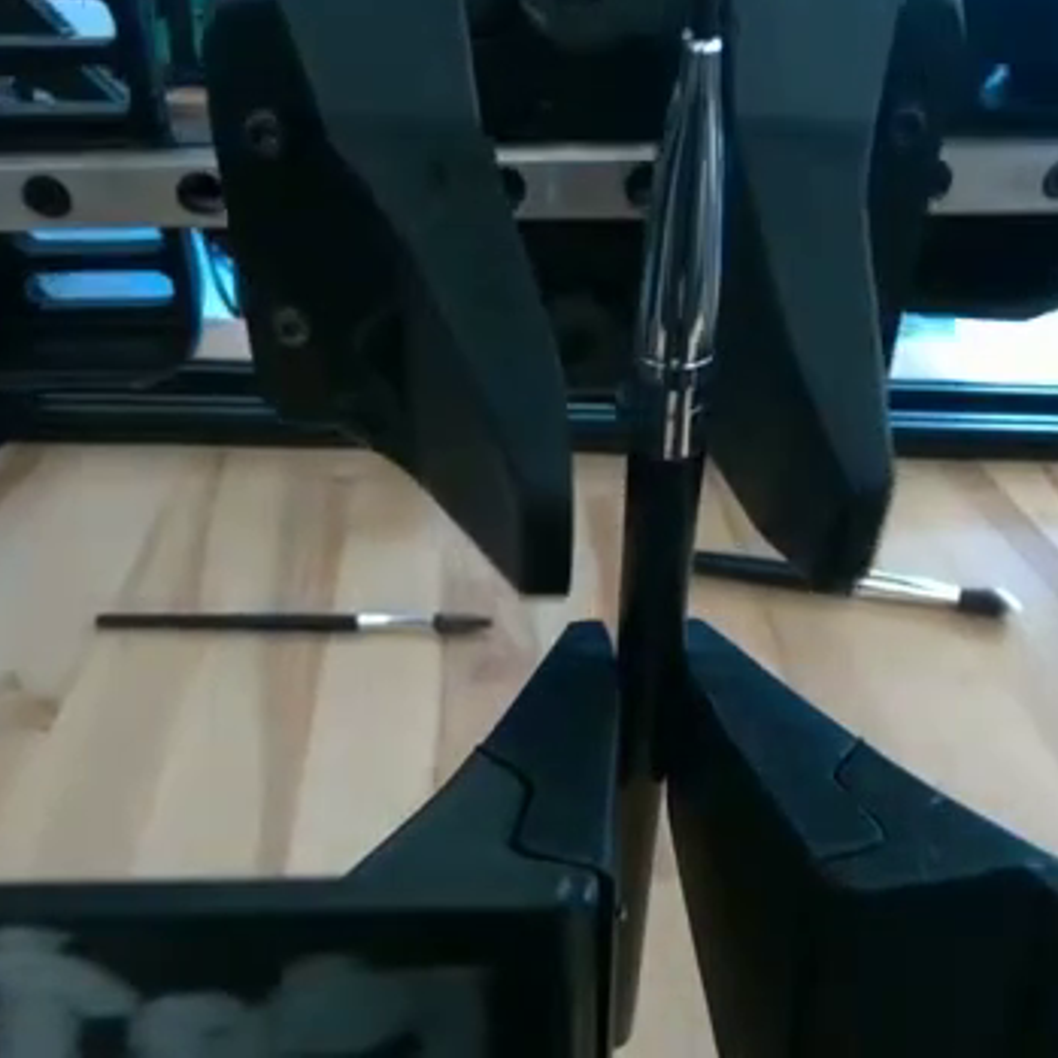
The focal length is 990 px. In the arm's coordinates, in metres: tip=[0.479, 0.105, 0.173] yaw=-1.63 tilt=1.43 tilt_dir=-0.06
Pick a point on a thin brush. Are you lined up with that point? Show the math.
Thin brush: at (659, 331)
Where the gripper would land, going straight down: (656, 670)
Gap right in the picture ~ -0.003 m
Gap up in the picture ~ -0.001 m
Picture right, in the arm's axes = (cos(yaw), sin(yaw)) = (cos(-1.63), sin(-1.63)) = (-0.059, -0.998)
Picture up, in the arm's axes = (-sin(yaw), cos(yaw)) = (0.998, -0.059)
Move = gap right * picture right + gap up * picture up = -0.003 * (-0.059, -0.998) + (-0.001) * (0.998, -0.059) = (-0.001, 0.003) m
Goal = tip + move = (0.479, 0.105) + (-0.001, 0.003) = (0.478, 0.108) m
Distance to move = sqrt((-0.001)**2 + 0.003**2) = 0.003 m
Lined up (within 0.02 m)? 0.003 < 0.02, so yes
